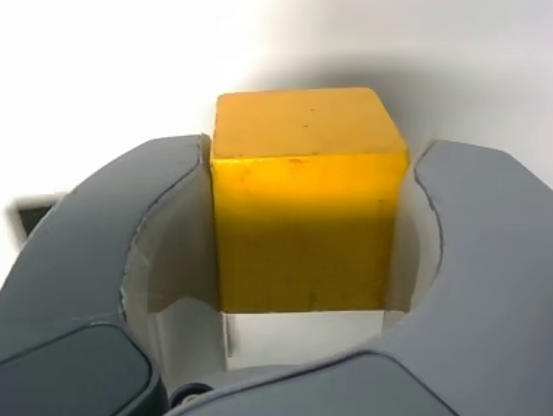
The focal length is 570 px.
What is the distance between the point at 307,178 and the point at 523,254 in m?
0.043

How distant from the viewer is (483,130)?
0.834ft

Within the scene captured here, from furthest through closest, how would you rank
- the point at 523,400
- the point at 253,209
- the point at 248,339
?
the point at 248,339
the point at 253,209
the point at 523,400

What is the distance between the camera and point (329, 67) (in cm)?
23.8

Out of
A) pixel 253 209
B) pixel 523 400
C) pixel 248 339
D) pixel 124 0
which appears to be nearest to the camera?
pixel 523 400

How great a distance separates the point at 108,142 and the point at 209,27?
0.069m

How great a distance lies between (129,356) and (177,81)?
0.183 m

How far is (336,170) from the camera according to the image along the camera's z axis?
0.366 ft

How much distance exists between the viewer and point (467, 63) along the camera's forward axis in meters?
0.240

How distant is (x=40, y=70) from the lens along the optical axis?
23.3cm

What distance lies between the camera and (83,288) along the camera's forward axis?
81 mm

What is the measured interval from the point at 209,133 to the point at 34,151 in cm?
8.2

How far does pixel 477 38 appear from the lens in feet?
0.770

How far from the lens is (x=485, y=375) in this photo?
64 millimetres

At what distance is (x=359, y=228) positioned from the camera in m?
0.117

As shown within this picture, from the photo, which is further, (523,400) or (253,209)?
(253,209)

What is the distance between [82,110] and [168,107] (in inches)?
1.52

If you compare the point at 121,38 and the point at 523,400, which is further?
the point at 121,38

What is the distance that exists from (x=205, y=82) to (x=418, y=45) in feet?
0.288

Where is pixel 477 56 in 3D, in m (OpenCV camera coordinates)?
(0.081, -0.061, 0.238)

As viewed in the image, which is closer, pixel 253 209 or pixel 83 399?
pixel 83 399

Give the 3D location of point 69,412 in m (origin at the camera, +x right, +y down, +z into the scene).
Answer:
(-0.024, 0.024, 0.065)

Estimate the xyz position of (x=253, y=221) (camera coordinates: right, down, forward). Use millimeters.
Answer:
(-5, 3, 115)
